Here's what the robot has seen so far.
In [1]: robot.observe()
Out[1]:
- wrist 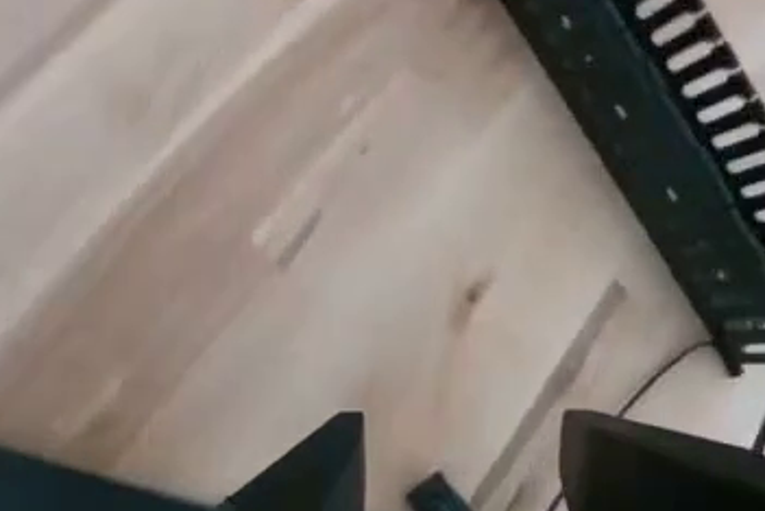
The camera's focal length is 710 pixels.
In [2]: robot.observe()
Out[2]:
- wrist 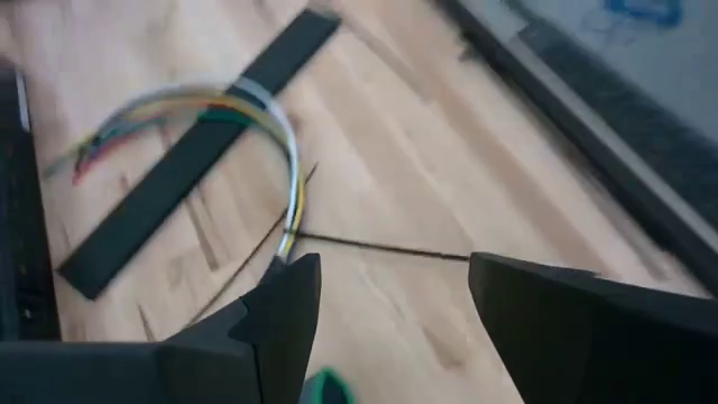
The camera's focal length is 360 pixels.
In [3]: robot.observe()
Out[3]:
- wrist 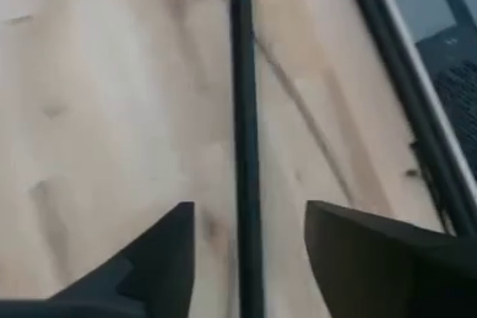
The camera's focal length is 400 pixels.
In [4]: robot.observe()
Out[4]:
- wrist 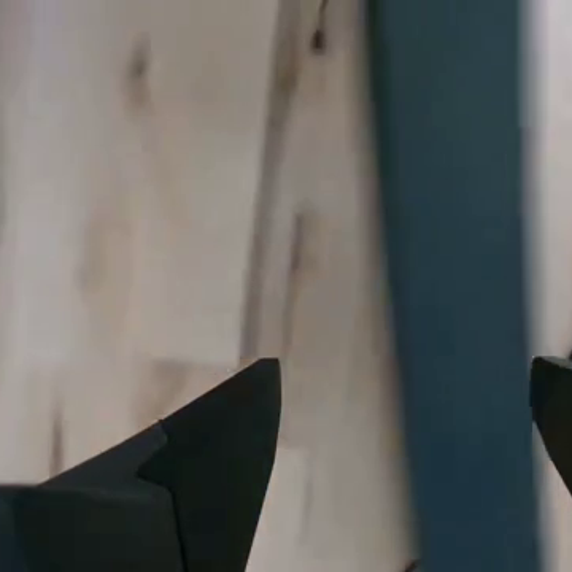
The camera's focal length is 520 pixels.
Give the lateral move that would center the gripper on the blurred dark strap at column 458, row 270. Around 29 mm to the right.
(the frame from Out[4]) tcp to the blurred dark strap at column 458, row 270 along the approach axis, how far Around 96 mm forward.
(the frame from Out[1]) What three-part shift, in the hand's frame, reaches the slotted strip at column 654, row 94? Should be 98 mm to the right, 39 mm up and 211 mm forward.
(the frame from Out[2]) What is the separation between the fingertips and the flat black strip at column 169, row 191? Roughly 330 mm.
